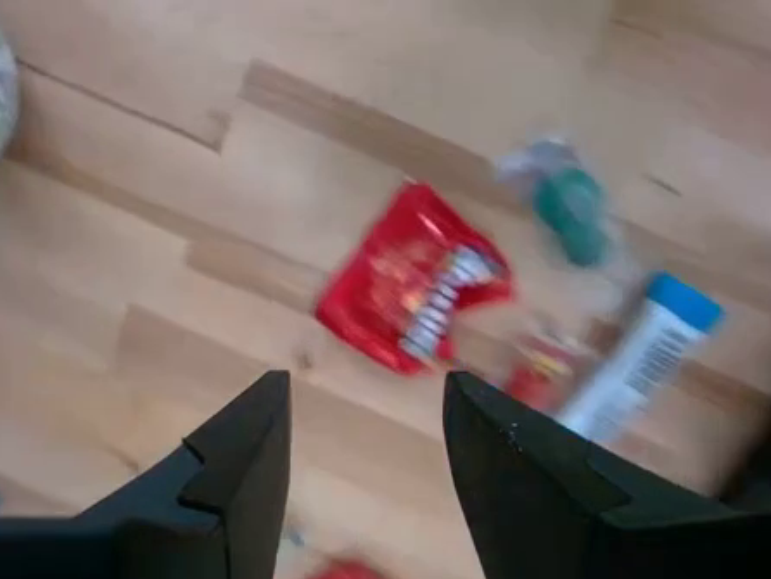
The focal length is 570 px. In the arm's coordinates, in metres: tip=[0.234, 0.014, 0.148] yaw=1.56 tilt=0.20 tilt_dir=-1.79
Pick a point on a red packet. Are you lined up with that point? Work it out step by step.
Red packet: pixel (410, 279)
Going straight down, the gripper lands at: (420, 246)
Offset right in the image ~ -0.004 m
Offset up in the image ~ -0.015 m
Image right, in the arm's axes = (cos(yaw), sin(yaw)) = (cos(1.56), sin(1.56)) = (0.011, 1.000)
Image up, in the arm's axes = (-sin(yaw), cos(yaw)) = (-1.000, 0.011)
Move = offset right * image right + offset up * image up = -0.004 * (0.011, 1.000) + (-0.015) * (-1.000, 0.011) = (0.015, -0.004) m
Target = tip + move = (0.234, 0.014) + (0.015, -0.004) = (0.249, 0.010) m
Length of the move = sqrt(0.015**2 + (-0.004)**2) = 0.016 m
Lined up (within 0.02 m)? 0.016 < 0.02, so yes
